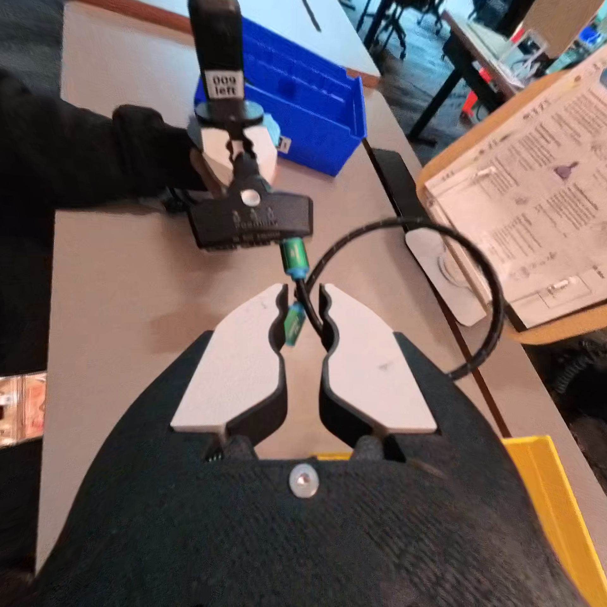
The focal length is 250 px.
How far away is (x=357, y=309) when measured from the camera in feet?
0.349

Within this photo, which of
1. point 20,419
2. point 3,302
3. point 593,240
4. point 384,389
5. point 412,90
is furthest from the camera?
point 412,90

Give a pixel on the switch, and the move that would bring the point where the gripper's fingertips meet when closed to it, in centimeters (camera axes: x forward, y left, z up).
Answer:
(253, 218), offset (5.5, 4.0, 5.8)

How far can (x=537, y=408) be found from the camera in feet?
1.556

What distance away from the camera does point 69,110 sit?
0.294 metres

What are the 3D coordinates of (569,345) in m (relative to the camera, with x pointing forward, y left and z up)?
(1.840, -1.920, -0.305)

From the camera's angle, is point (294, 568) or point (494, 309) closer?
point (294, 568)

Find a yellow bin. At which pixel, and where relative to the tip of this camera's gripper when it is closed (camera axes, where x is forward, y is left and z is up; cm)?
(558, 492), offset (15.3, -29.8, -22.9)

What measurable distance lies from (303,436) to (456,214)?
0.411 meters

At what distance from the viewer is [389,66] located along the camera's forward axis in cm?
281.9

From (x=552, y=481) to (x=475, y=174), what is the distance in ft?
1.412

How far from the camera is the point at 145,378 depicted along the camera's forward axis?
11.13 inches

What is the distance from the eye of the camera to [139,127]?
305 mm

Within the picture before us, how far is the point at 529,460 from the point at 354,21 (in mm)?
4310

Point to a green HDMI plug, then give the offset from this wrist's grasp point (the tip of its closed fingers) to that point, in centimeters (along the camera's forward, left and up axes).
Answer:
(293, 256), offset (5.0, 0.8, 2.8)

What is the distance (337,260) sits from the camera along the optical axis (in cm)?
45.2

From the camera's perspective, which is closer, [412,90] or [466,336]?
[466,336]

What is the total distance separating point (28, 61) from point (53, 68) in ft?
0.302

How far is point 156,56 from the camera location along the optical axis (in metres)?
0.500

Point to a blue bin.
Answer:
(309, 108)

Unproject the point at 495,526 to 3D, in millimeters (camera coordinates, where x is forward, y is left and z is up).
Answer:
(45, -34, -39)
